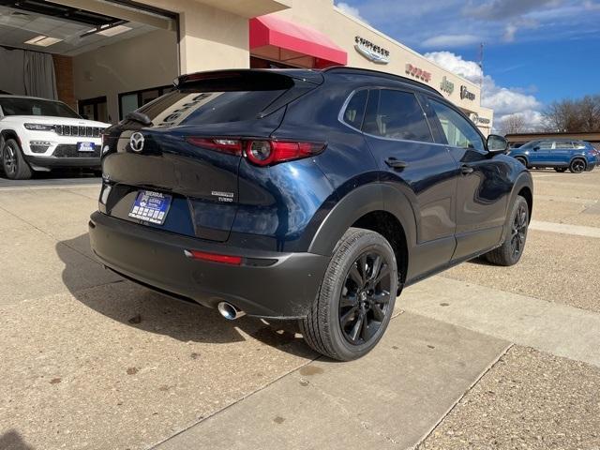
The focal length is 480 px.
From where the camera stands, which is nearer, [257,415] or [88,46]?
[257,415]

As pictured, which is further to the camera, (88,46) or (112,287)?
(88,46)

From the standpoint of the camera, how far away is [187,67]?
11023 mm

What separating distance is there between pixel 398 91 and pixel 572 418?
7.50 ft

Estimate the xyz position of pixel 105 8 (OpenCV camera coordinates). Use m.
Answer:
(-4.19, -4.65, 10.31)

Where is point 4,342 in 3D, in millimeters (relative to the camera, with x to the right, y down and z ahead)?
(-1803, 717, 2920)

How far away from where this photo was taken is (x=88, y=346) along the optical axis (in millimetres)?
2906

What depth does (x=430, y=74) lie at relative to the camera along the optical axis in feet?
87.5

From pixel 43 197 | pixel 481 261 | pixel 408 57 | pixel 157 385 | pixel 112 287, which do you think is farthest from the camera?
pixel 408 57

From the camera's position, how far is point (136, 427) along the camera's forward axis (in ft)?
7.16

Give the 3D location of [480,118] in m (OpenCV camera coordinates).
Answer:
(14.45, -8.52, 38.38)

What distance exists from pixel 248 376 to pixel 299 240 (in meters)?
0.86

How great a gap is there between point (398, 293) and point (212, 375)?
137 centimetres

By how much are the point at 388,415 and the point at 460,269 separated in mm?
2971

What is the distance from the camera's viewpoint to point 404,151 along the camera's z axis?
3.16 metres

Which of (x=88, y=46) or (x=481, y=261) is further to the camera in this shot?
(x=88, y=46)

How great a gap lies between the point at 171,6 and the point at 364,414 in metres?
10.4

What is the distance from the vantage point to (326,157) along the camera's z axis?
8.37 ft

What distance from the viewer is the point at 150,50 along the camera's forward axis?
14117mm

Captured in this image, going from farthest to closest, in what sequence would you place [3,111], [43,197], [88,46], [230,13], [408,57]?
[408,57] > [88,46] > [230,13] > [3,111] > [43,197]

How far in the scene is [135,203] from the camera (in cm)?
287

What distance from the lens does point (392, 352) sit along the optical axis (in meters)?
3.03

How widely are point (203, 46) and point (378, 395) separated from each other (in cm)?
1047
